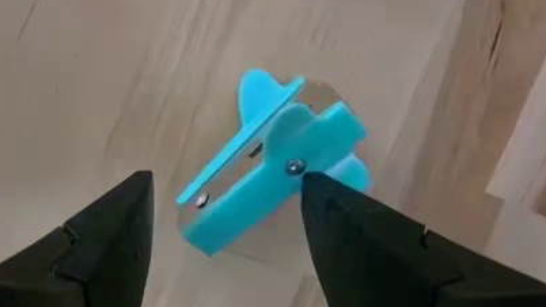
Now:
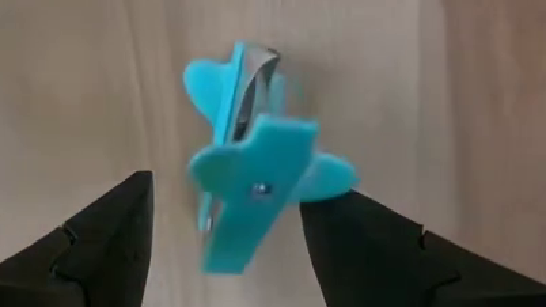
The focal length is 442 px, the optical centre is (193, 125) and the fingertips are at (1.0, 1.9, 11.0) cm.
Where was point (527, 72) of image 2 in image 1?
[482, 148]
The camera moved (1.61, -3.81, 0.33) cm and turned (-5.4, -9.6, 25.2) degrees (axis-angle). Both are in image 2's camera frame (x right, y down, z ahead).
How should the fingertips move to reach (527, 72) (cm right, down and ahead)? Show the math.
In image 1: (482, 148)
Lens distortion: small
With the camera's turn undone = (482, 148) rotated by (5.4, 9.6, -25.2) degrees = (574, -54)
Parallax in y = -54 - 72 = -126 px
Pixels from centre = -54 - 125 = -179 px
Depth = (focal length * move down - pixels from centre * move ahead) / parallax = (442 * (-3.81) - (-179) * 0.33) / (-126) = (-1684.02 - (-59.07)) / (-126) = -1624.95 / (-126) = 12.9 cm
Right of the camera ≈ 9.9 cm
Down from the camera ≈ -1.6 cm
Offset = (right, down, depth) - fingertips = (9.9, -1.6, 12.9) - (1.0, 1.9, 11.0) = (8.9, -3.5, 1.9) cm
Between the fingers? no
